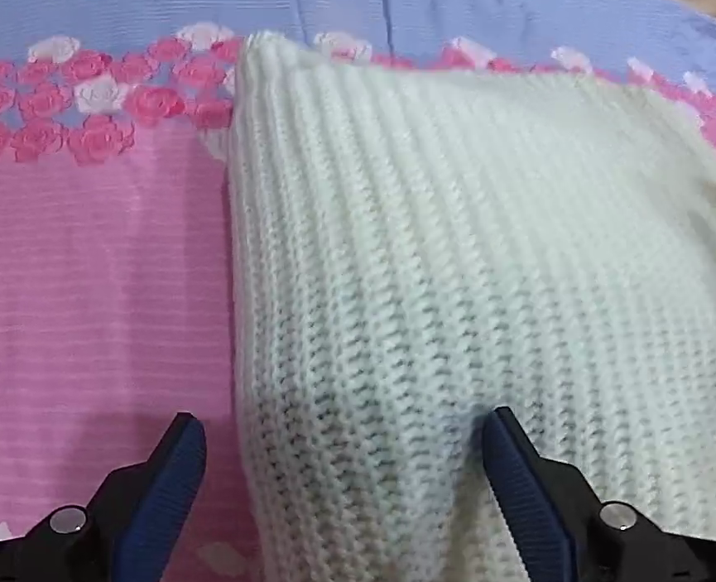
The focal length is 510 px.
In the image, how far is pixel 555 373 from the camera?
0.407 feet

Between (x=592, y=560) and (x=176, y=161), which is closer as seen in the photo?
(x=592, y=560)

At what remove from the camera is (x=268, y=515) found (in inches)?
4.67

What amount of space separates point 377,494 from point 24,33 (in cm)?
35.9

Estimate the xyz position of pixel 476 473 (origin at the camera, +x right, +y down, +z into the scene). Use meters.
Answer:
(0.028, 0.043, 0.113)

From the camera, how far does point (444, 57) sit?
1.059ft

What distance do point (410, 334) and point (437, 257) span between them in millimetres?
24

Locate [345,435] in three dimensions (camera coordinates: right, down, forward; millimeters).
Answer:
(-3, 34, 116)

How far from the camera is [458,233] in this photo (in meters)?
0.142

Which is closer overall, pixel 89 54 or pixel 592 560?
pixel 592 560

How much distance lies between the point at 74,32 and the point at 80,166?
138 mm

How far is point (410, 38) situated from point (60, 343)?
295mm

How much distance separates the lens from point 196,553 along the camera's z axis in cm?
13.9

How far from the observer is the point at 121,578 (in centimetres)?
6.4

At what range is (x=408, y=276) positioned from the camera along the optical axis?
13.2 cm

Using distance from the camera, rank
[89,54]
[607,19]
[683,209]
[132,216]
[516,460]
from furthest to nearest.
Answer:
[607,19]
[89,54]
[132,216]
[683,209]
[516,460]

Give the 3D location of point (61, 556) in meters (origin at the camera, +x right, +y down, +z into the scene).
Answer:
(-0.046, 0.042, 0.061)

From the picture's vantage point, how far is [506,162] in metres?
0.166

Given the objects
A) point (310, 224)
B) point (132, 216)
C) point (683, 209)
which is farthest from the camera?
point (132, 216)

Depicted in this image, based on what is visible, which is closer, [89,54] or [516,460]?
[516,460]

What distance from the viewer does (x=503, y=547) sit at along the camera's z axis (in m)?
0.105

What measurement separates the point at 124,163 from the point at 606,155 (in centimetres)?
21.7

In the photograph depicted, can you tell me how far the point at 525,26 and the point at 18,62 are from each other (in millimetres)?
387
